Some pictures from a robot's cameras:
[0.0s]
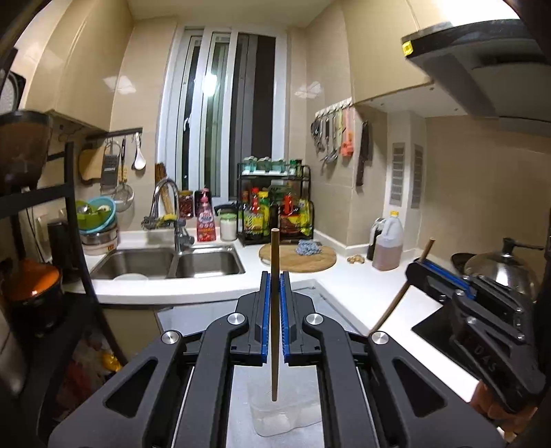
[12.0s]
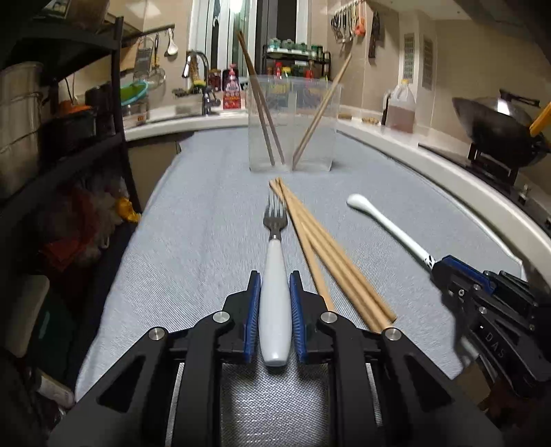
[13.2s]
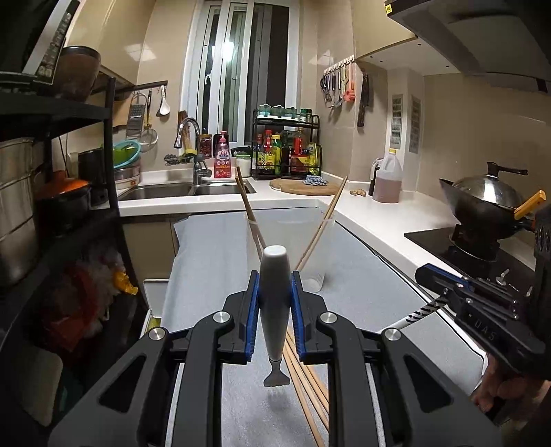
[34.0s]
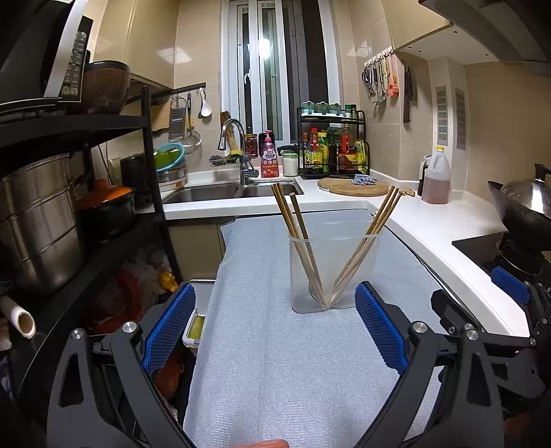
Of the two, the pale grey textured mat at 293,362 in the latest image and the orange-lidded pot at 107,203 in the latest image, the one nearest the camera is the pale grey textured mat.
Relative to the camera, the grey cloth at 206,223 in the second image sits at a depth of 21 cm.
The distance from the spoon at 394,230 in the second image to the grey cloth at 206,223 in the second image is 20 cm.
